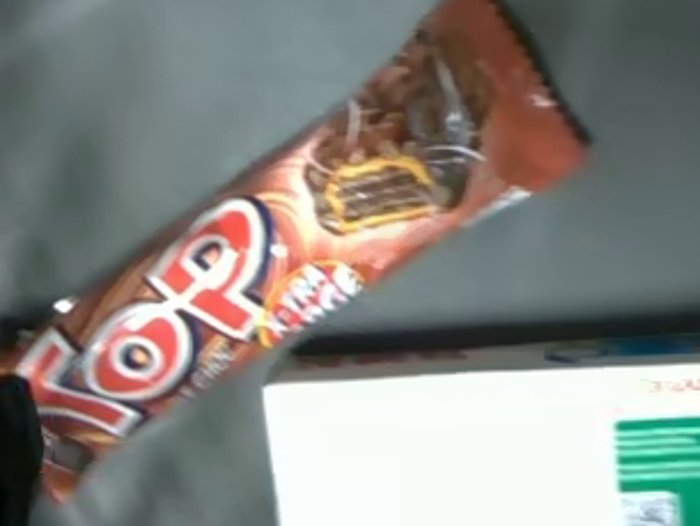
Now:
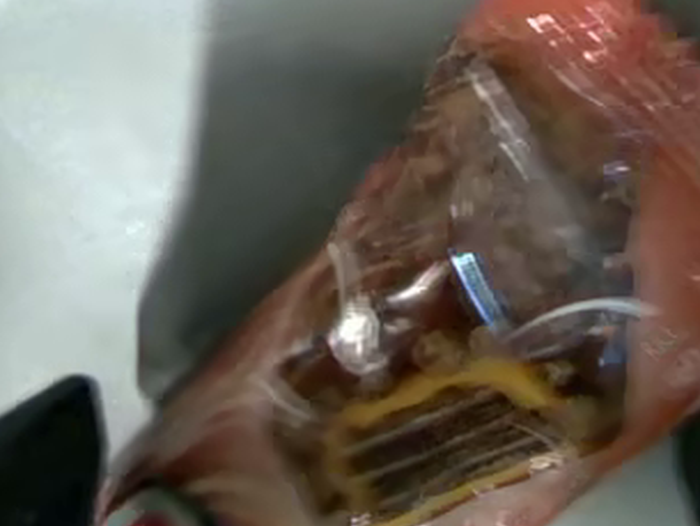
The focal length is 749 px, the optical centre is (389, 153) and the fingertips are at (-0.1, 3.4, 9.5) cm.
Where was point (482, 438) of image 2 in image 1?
[398, 193]
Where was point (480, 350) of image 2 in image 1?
[406, 152]
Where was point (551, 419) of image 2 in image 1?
[430, 191]
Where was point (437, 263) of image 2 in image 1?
[397, 111]
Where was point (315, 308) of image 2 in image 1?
[337, 124]
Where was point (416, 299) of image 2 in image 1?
[383, 126]
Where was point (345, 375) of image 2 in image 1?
[344, 154]
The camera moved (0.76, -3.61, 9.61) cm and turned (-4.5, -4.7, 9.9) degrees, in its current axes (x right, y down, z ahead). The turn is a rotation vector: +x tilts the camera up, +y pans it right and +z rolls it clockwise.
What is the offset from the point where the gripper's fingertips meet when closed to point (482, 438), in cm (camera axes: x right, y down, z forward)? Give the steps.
Match in image 1: (398, 193)
Lens distortion: small
With the camera's turn undone = (398, 193) rotated by (4.5, 4.7, -9.9) degrees = (461, 127)
Parallax in y = 127 − 438 = -311 px
Pixels from centre = 127 − 153 = -26 px
Depth = (focal length × move down − pixels from centre × move ahead) ÷ parallax = (749 × (-3.61) − (-26) × 9.61) ÷ (-311) = (-2703.89 − (-249.86)) ÷ (-311) = -2454.03 ÷ (-311) = 7.9 cm
Right of the camera = (x − centre x) × depth ÷ focal length = (482 − 389) × 7.9 ÷ 749 = 1.0 cm
Down from the camera = (y − centre y) × depth ÷ focal length = (438 − 153) × 7.9 ÷ 749 = 3.0 cm
From the fingertips = (right, down, depth) − fingertips = (1.0, 3.0, 7.9) − (-0.1, 3.4, 9.5) = (1.1, -0.4, -1.6) cm
Between the fingers? maybe
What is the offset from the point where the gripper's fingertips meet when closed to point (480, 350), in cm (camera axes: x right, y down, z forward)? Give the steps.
Match in image 1: (406, 152)
Lens distortion: small
With the camera's turn undone = (406, 152) rotated by (4.5, 4.7, -9.9) degrees = (462, 85)
Parallax in y = 85 − 350 = -265 px
Pixels from centre = 85 − 153 = -68 px
Depth = (focal length × move down − pixels from centre × move ahead) ÷ parallax = (749 × (-3.61) − (-68) × 9.61) ÷ (-265) = (-2703.89 − (-653.48)) ÷ (-265) = -2050.41 ÷ (-265) = 7.7 cm
Right of the camera = (x − centre x) × depth ÷ focal length = (480 − 389) × 7.7 ÷ 749 = 0.9 cm
Down from the camera = (y − centre y) × depth ÷ focal length = (350 − 153) × 7.7 ÷ 749 = 2.0 cm
From the fingertips = (right, down, depth) − fingertips = (0.9, 2.0, 7.7) − (-0.1, 3.4, 9.5) = (1.0, -1.4, -1.8) cm
Between the fingers? no
